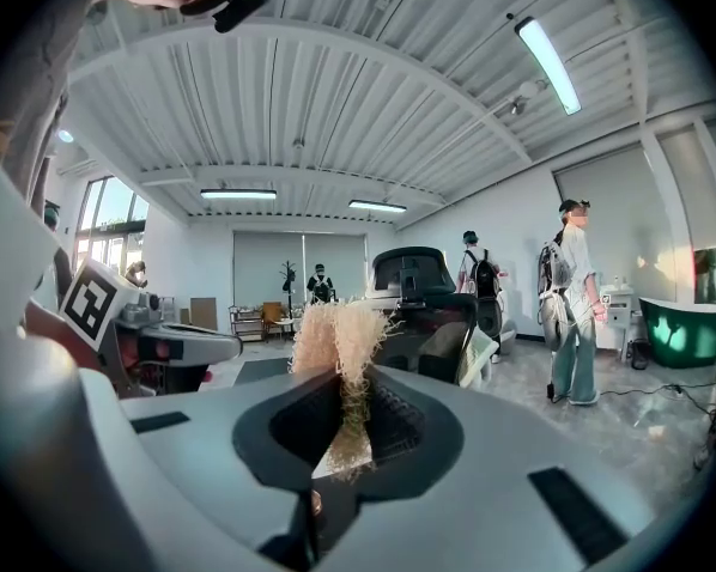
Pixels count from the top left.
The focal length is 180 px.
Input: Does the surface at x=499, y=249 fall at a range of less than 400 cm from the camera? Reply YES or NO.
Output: YES.
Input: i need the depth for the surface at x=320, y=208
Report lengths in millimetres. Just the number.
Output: 3848
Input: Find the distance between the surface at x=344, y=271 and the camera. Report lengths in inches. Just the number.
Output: 178.4
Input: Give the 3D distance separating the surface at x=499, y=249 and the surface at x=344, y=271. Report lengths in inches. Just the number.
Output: 133.7
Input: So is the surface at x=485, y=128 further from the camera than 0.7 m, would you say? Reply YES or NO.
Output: YES.
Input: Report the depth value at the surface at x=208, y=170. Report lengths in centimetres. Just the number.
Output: 184.9
